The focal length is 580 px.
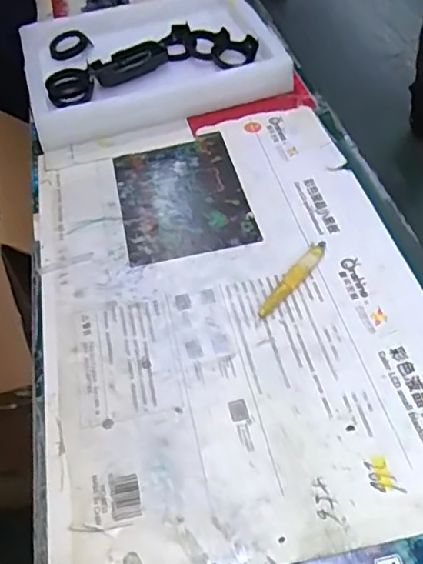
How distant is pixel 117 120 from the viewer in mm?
772

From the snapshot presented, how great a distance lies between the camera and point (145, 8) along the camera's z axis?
38.15 inches

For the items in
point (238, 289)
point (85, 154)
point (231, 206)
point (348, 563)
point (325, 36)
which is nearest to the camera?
point (348, 563)

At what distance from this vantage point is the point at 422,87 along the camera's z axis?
28.54 inches

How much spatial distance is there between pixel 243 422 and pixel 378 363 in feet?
0.433

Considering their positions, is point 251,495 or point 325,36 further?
point 325,36

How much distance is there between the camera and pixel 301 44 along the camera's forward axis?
3.262 ft

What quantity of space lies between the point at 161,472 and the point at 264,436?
0.089 m

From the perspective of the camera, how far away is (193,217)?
0.668 metres

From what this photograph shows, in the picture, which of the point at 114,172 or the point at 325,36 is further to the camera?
the point at 325,36

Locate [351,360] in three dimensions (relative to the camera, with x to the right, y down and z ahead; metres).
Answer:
(0.124, 0.070, 0.524)

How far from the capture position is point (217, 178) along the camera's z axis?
71.6cm

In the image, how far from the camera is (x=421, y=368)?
0.517m

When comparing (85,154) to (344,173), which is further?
(85,154)

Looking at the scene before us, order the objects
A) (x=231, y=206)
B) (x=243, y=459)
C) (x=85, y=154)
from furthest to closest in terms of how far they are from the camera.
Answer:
(x=85, y=154), (x=231, y=206), (x=243, y=459)

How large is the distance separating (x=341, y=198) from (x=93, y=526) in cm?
43.3

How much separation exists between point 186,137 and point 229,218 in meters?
0.190

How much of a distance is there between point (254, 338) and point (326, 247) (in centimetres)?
13.7

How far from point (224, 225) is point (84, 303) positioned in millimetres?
179

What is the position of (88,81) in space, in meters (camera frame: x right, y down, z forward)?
(-0.174, -0.284, 0.828)

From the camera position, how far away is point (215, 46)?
2.854ft

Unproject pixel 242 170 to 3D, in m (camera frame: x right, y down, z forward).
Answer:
(0.038, -0.137, 0.723)

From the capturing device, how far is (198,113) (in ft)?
2.639
